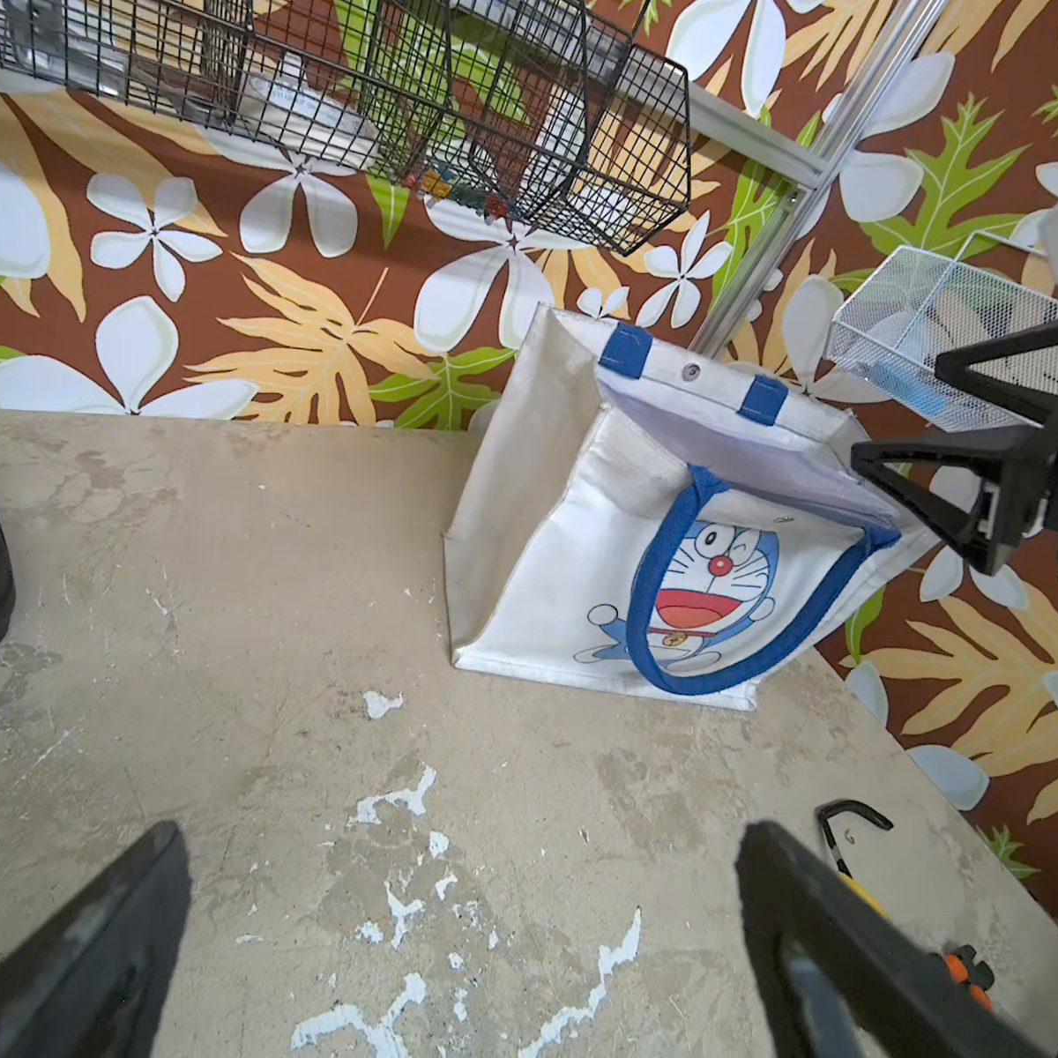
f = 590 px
Before I do anything, I need to know how wide the canvas bag is. [centimetres]

Roughly 31.9 cm.

